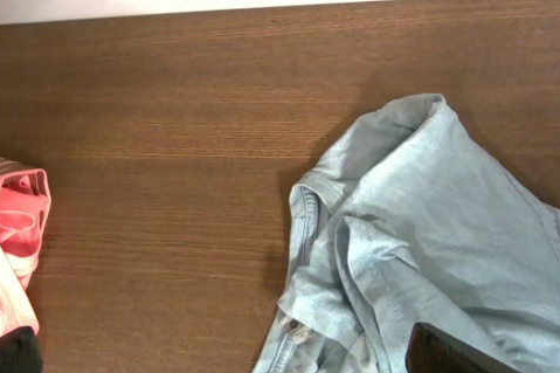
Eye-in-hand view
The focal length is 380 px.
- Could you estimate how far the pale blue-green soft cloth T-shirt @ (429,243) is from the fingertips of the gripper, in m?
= 0.240
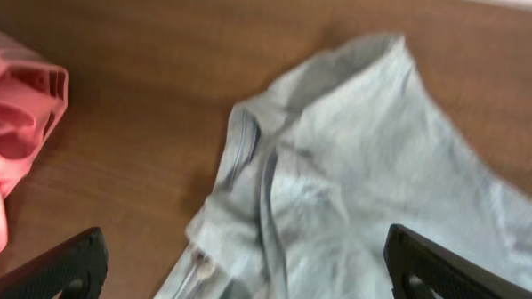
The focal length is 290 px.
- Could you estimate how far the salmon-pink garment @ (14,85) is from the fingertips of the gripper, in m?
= 0.205
